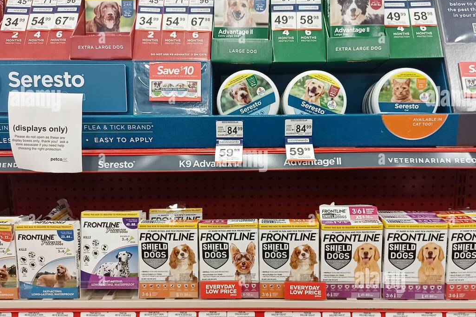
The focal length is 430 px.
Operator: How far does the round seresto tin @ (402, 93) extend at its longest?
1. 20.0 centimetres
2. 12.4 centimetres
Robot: 2
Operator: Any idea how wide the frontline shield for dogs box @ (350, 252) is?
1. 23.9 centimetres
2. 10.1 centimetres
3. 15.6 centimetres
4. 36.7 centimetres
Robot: 2
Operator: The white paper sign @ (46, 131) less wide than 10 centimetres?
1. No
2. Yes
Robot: 1
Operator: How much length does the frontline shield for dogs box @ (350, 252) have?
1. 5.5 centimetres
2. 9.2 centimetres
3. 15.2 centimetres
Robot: 3
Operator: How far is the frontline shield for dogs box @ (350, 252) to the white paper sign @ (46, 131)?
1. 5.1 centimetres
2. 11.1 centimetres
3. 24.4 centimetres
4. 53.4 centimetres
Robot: 4
